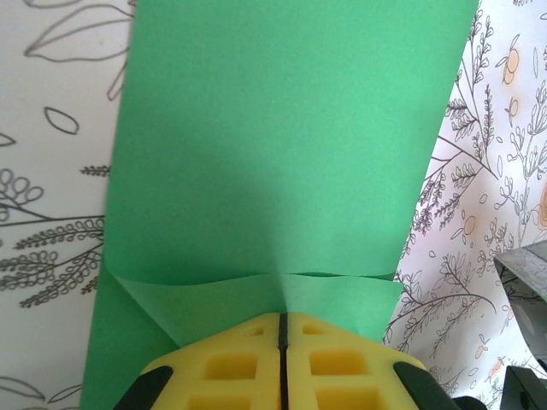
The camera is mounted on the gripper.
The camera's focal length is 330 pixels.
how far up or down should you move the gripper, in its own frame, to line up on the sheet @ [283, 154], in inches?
Move 1.9 in up.
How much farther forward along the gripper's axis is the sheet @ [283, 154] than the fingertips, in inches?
Around 0.4 in forward.
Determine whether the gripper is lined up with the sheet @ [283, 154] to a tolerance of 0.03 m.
No.
